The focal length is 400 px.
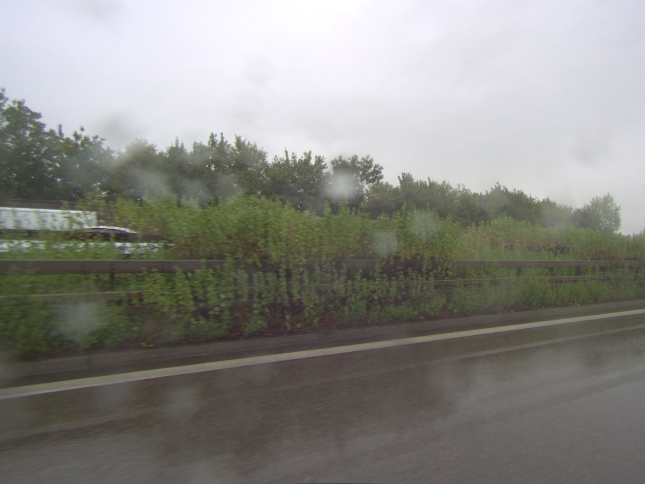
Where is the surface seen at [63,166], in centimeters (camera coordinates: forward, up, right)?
(2425, 428, -1515)

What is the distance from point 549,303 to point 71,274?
32.9 feet

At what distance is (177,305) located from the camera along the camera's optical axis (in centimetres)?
570

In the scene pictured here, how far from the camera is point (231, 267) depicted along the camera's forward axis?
20.6 feet

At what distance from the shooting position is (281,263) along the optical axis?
6550mm

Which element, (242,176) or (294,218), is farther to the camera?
(242,176)

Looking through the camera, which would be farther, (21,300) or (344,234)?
(344,234)

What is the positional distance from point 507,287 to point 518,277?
539 mm

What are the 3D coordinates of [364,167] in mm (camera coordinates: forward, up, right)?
(32386, 5834, 3462)

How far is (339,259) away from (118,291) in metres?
3.52

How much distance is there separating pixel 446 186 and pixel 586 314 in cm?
2899

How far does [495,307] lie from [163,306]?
6.85m

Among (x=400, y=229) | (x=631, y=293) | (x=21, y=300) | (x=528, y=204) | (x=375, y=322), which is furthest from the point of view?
(x=528, y=204)

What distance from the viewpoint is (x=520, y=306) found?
9.03m

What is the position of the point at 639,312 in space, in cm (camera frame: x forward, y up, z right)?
(1178, -209, 983)

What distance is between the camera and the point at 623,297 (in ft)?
37.9

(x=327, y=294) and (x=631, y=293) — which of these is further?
(x=631, y=293)

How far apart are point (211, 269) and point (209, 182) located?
22.0 m

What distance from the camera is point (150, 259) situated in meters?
5.94

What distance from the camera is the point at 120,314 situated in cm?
559

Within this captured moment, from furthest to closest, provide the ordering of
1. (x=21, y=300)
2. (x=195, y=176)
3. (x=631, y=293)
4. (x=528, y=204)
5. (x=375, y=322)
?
(x=528, y=204), (x=195, y=176), (x=631, y=293), (x=375, y=322), (x=21, y=300)

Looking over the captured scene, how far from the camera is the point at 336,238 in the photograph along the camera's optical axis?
7128mm

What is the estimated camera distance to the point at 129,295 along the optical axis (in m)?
5.33
